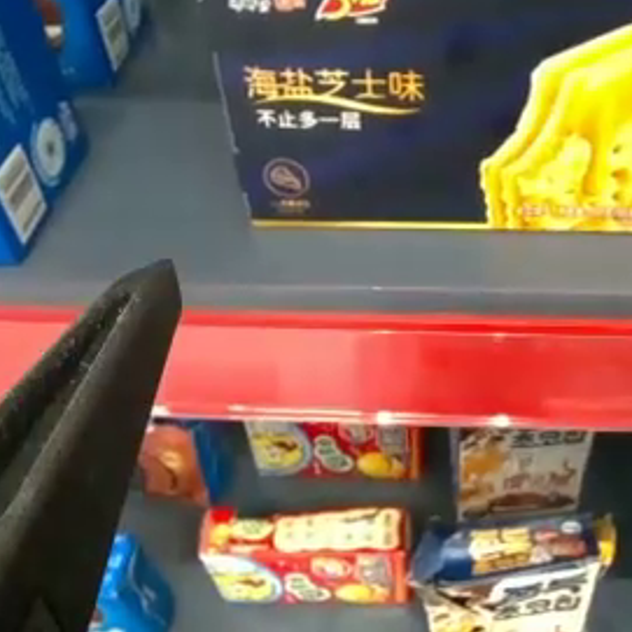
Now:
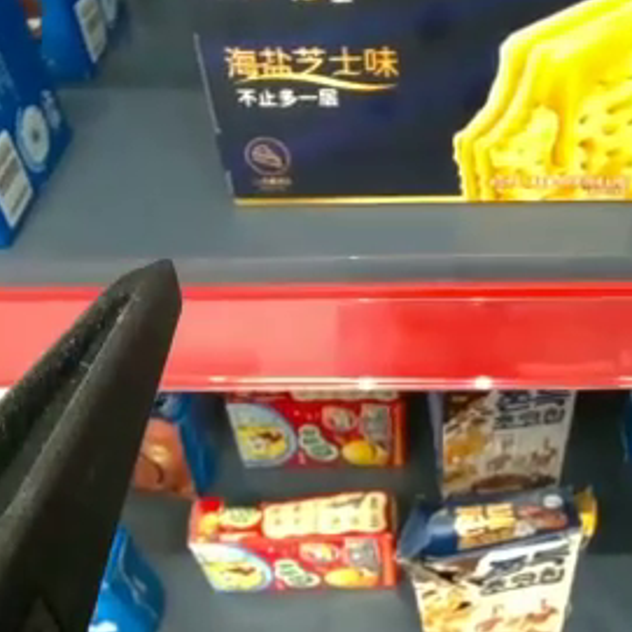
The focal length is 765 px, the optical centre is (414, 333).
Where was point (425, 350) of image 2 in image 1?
[445, 386]
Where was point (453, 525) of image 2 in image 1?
[468, 549]
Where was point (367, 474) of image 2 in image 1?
[382, 487]
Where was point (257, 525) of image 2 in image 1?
[269, 538]
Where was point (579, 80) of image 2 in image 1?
[615, 108]
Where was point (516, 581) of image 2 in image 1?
[530, 608]
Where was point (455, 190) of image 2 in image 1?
[481, 217]
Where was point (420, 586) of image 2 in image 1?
[432, 609]
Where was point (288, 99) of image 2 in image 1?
[308, 120]
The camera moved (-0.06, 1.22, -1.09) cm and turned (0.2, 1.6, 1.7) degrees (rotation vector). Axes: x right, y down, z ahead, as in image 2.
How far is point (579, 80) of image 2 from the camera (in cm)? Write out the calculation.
In image 1: (615, 108)
Lens distortion: small
Corrected for the turn = (615, 108) rotated by (-0.2, -1.6, -1.7) degrees = (585, 107)
Shift in y = 107 − 80 = 27 px
Pixels from centre = 107 − 333 = -226 px
Depth = (focal length × move down − pixels from centre × move ahead) ÷ shift = (765 × 1.22 − (-226) × (-1.09)) ÷ 27 = (933.3 − 246.34) ÷ 27 = 686.96 ÷ 27 = 25.4 cm
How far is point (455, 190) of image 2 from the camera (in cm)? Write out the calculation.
In image 1: (481, 217)
Lens distortion: small
Corrected for the turn = (481, 217) rotated by (-0.2, -1.6, -1.7) degrees = (456, 218)
Shift in y = 218 − 190 = 28 px
Pixels from centre = 218 − 333 = -115 px
Depth = (focal length × move down − pixels from centre × move ahead) ÷ shift = (765 × 1.22 − (-115) × (-1.09)) ÷ 28 = (933.3 − 125.35) ÷ 28 = 807.95 ÷ 28 = 28.9 cm
